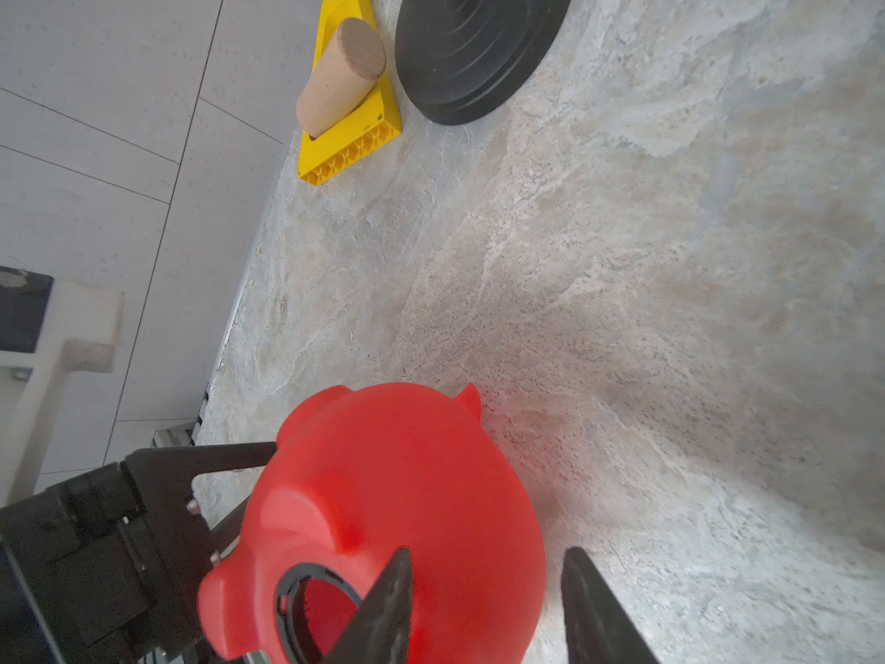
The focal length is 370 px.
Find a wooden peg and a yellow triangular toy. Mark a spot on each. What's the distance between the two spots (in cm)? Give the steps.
Wooden peg: pixel (338, 81), depth ≈ 23.0 cm
Yellow triangular toy: pixel (348, 138), depth ≈ 26.2 cm
Gap in the image plane ≈ 1.7 cm
Depth gap = 26.2 - 23.0 = 3.2 cm
Distance = sqrt(gap in the image plane^2 + depth gap^2) = sqrt(1.7^2 + 3.2^2) = 3.6 cm
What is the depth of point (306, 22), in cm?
39.2
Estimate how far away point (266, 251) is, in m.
0.349
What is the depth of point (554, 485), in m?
0.177
